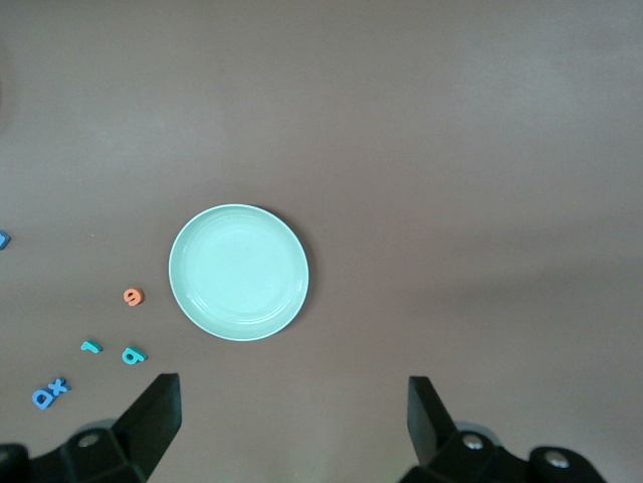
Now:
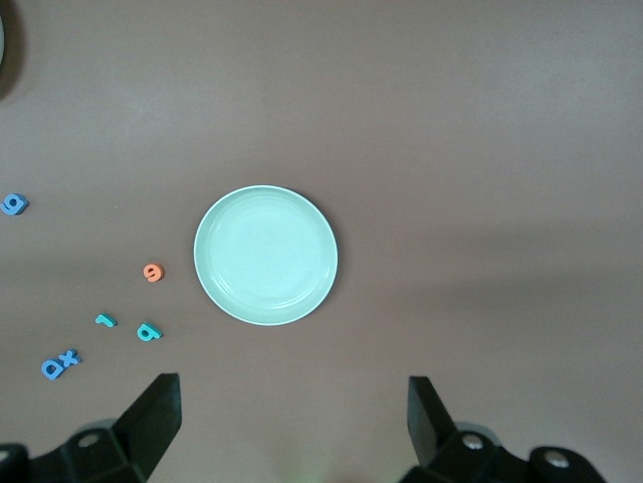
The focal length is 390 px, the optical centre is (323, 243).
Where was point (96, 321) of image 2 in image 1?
[82, 348]
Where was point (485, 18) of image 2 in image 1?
[431, 27]
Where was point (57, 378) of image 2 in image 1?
[48, 407]
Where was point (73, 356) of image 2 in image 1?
[62, 384]
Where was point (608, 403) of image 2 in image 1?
[596, 397]
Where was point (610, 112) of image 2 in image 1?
[564, 106]
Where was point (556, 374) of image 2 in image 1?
[540, 372]
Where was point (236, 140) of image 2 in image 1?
[202, 163]
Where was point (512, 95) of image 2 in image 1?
[466, 97]
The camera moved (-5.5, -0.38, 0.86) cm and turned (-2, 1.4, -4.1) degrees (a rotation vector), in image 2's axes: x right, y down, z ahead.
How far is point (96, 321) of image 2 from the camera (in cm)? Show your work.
Match in image 1: (82, 348)
Lens distortion: small
Without the rotation = (82, 348) rotated by (2, -1.4, 4.1) degrees = (64, 317)
Disparity in x = 64 - 96 = -32 px
Pixels from centre = 64 - 323 = -259 px
Depth = (focal length * move right - pixels from centre * move ahead) / disparity = (390 * (-5.5) - (-259) * 0.86) / (-32) = (-2145 - (-222.74)) / (-32) = -1922.26 / (-32) = 60.1 cm
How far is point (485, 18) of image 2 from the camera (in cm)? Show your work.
Match in image 1: (431, 27)
Lens distortion: small
Without the rotation = (431, 27) rotated by (2, -1.4, 4.1) degrees = (439, 19)
Disparity in x = 439 - 485 = -46 px
Pixels from centre = 439 - 323 = 116 px
Depth = (focal length * move right - pixels from centre * move ahead) / disparity = (390 * (-5.5) - 116 * 0.86) / (-46) = (-2145 - 99.76) / (-46) = -2244.76 / (-46) = 48.8 cm
